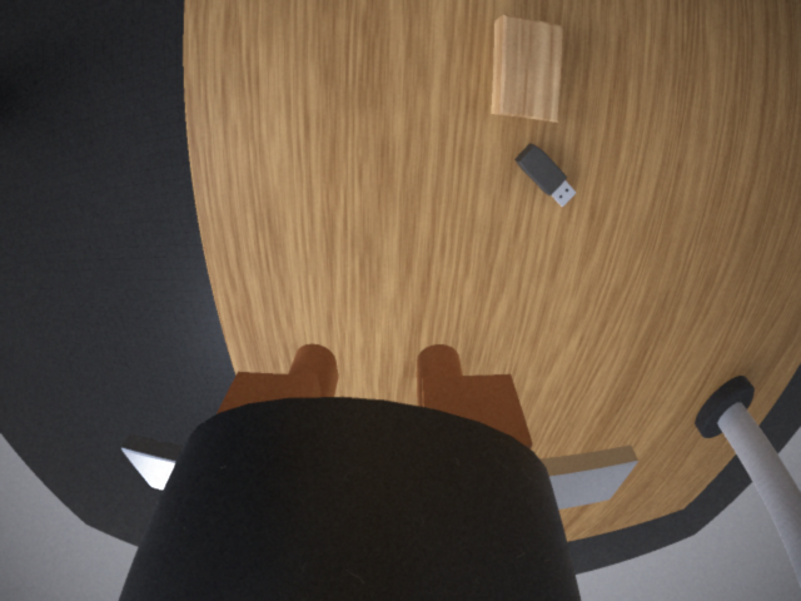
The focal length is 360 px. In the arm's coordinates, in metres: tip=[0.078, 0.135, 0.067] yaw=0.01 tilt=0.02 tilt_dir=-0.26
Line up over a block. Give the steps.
Block: pixel (527, 68)
Spot straight below the gripper: (385, 245)
Error right in the picture ≈ 0.069 m
Error up in the picture ≈ 0.101 m
Picture right, in the arm's axes = (cos(yaw), sin(yaw)) = (cos(0.01), sin(0.01)) = (1.000, 0.010)
Picture up, in the arm's axes = (-sin(yaw), cos(yaw)) = (-0.010, 1.000)
Move = error right × picture right + error up × picture up = 0.069 × (1.000, 0.010) + 0.101 × (-0.010, 1.000) = (0.068, 0.102) m
Goal = tip + move = (0.078, 0.135) + (0.068, 0.102) = (0.146, 0.237) m
Length of the move = √(0.068² + 0.102²) = 0.123 m
Already lined up (within 0.02 m)? 0.123 ≥ 0.02, so no
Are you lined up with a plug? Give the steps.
Plug: pixel (545, 173)
Spot straight below the gripper: (385, 245)
Error right in the picture ≈ 0.086 m
Error up in the picture ≈ 0.047 m
Picture right, in the arm's axes = (cos(yaw), sin(yaw)) = (cos(0.01), sin(0.01)) = (1.000, 0.010)
Picture up, in the arm's axes = (-sin(yaw), cos(yaw)) = (-0.010, 1.000)
Move = error right × picture right + error up × picture up = 0.086 × (1.000, 0.010) + 0.047 × (-0.010, 1.000) = (0.086, 0.048) m
Goal = tip + move = (0.078, 0.135) + (0.086, 0.048) = (0.164, 0.183) m
Length of the move = √(0.086² + 0.048²) = 0.098 m
Lined up (within 0.02 m)? 0.098 ≥ 0.02, so no
